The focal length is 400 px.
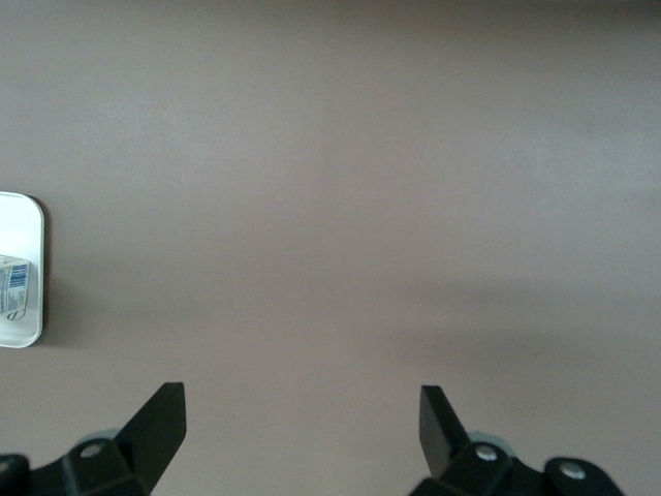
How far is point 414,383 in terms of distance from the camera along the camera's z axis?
576mm

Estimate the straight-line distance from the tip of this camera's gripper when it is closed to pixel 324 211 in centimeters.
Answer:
39.5

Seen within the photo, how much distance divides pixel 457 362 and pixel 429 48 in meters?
0.428

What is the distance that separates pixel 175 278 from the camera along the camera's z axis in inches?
22.05

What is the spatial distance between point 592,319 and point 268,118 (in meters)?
0.527

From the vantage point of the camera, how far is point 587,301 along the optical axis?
1.817 feet

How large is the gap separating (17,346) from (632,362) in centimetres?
88.2

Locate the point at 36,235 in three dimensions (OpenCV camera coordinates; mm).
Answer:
(-409, -20, 546)

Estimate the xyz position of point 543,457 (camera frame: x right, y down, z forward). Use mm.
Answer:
(313, 308, 588)

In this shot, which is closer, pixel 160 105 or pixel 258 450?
pixel 160 105

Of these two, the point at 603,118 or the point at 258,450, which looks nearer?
the point at 603,118

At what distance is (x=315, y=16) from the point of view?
0.507 meters

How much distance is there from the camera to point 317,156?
0.532 meters

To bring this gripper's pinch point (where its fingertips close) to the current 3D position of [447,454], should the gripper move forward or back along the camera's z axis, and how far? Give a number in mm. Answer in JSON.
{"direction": "back", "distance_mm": 50}

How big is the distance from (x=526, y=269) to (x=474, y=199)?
12.1 cm

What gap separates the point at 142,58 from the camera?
518 mm

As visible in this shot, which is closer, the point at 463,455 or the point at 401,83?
the point at 463,455

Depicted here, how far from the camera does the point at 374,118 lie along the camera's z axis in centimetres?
52.4

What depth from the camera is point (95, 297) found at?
1.857 ft

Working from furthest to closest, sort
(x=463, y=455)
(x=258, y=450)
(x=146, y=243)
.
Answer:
1. (x=258, y=450)
2. (x=146, y=243)
3. (x=463, y=455)

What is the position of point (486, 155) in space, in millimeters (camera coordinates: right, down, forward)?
(204, -125, 528)

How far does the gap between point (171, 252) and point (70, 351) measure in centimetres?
21.7

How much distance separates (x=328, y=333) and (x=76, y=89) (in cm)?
47.2

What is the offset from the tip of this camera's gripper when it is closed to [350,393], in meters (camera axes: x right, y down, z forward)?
(0.036, 0.149, 0.416)

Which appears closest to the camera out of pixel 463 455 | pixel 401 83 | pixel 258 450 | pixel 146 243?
pixel 463 455

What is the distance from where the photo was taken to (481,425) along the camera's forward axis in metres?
0.583

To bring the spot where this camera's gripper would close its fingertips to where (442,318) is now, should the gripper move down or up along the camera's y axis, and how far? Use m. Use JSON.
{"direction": "down", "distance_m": 0.037}
